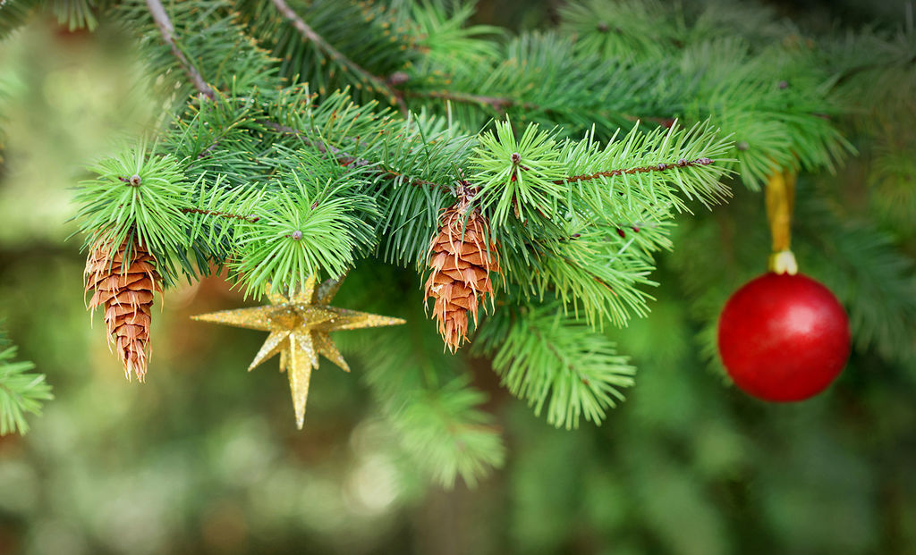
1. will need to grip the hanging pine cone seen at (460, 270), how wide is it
1.0in, roughly.
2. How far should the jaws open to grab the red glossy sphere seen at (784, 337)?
2.7in
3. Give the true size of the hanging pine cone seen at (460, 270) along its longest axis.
I'd guess 2.1in.
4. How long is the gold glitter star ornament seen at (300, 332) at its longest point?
3.7in.
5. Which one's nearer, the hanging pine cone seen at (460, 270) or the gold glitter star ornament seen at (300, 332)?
It looks like the hanging pine cone is nearer.
